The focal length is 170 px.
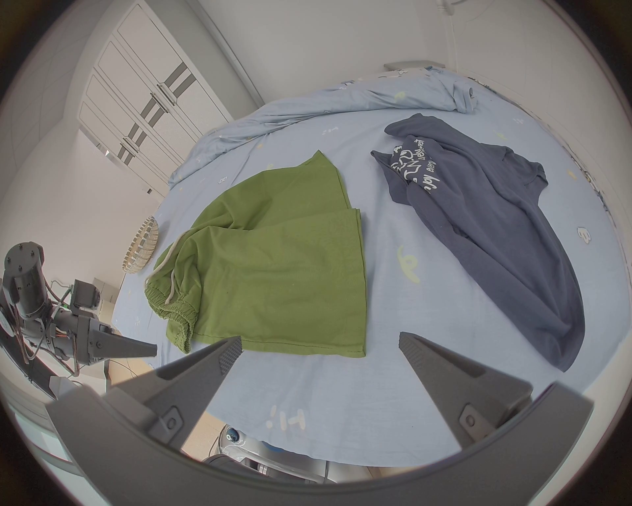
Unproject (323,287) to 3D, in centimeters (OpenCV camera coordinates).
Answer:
(1.0, 4.2, 21.2)

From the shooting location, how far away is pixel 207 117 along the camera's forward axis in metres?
0.960

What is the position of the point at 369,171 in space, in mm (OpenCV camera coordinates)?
(100, -152, 291)

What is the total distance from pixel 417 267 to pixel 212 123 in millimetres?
1617

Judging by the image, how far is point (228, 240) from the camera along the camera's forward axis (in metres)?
0.283

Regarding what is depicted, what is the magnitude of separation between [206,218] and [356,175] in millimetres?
322

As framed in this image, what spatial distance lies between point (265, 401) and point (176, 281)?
28.9 centimetres

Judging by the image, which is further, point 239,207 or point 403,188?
point 239,207

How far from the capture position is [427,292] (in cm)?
17.1

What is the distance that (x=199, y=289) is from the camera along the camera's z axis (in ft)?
0.972

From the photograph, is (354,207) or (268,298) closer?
(268,298)

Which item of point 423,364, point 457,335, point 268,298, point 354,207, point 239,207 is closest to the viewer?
point 423,364

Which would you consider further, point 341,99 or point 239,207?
point 341,99

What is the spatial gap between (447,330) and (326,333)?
0.134m

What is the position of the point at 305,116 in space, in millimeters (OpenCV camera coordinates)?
(-36, -525, 544)

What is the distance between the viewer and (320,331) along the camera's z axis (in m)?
0.187

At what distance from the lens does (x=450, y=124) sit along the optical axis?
283 millimetres

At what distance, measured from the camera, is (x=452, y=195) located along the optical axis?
164 mm

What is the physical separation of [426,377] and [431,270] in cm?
14.8

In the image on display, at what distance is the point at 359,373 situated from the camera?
158 millimetres

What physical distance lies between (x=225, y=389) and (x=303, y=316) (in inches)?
6.73

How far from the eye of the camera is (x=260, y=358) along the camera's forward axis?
0.201 metres

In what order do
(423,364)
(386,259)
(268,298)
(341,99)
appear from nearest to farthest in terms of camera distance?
(423,364), (386,259), (268,298), (341,99)
